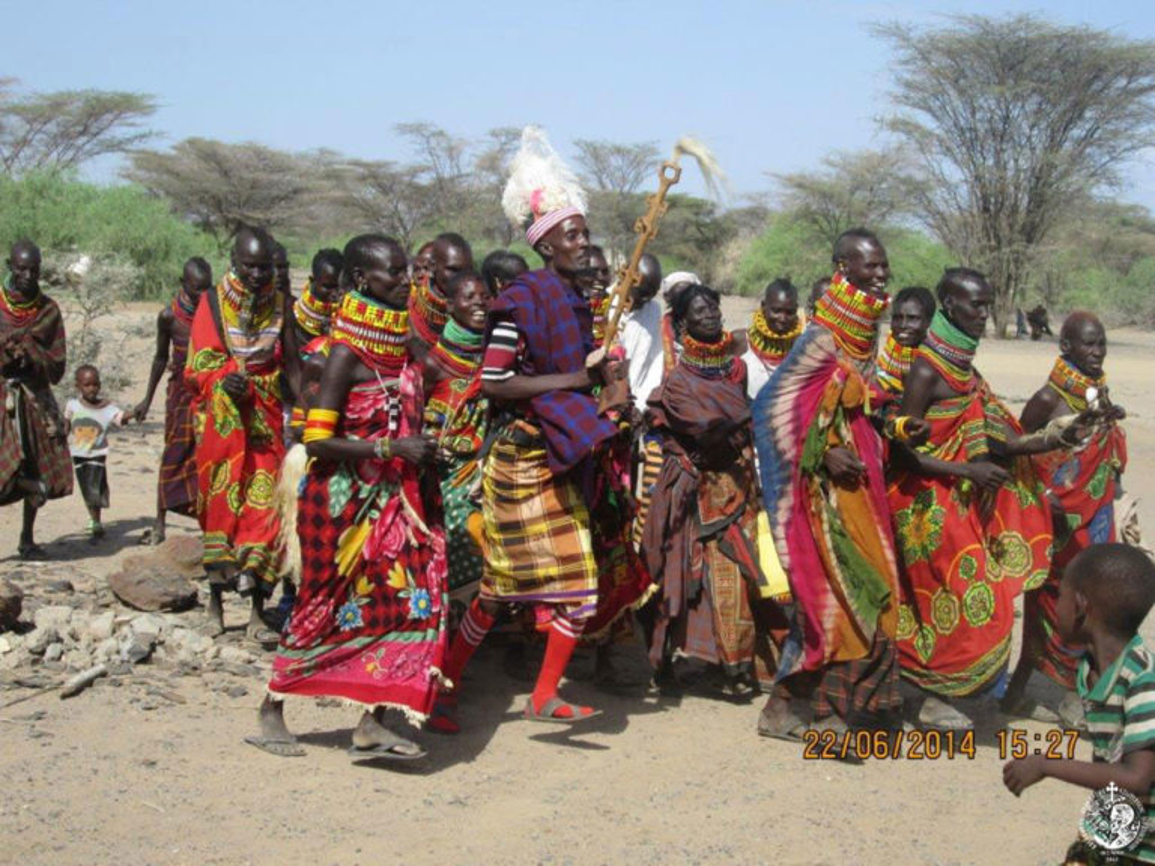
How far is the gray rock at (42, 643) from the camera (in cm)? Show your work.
Edges: (29, 651), (56, 629)
Physical size: about 16.1 cm
Apparent size = sqrt((56 - 29)^2 + (651 - 629)^2) = 35 px
Focal length: about 1320 px
Depth = focal length * physical size / apparent size = 1320 * 16.1 / 35 = 607.2 cm
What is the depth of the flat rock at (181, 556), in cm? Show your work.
Edges: (153, 549), (203, 549)
Physical size: about 29.2 cm
Apparent size = 203 - 153 = 50 px
Depth = focal length * physical size / apparent size = 1320 * 29.2 / 50 = 770.9 cm
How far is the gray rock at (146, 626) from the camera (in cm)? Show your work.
Edges: (129, 627), (164, 627)
Physical size: about 16.3 cm
Apparent size = 164 - 129 = 35 px
Depth = focal length * physical size / apparent size = 1320 * 16.3 / 35 = 614.7 cm
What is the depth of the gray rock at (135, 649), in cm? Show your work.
Edges: (119, 647), (156, 647)
Physical size: about 16.9 cm
Apparent size = 156 - 119 = 37 px
Depth = focal length * physical size / apparent size = 1320 * 16.9 / 37 = 602.9 cm
